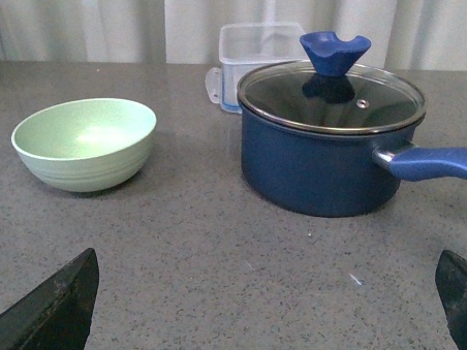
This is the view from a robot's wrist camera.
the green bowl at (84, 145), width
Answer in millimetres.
124mm.
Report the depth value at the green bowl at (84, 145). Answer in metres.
0.452m.
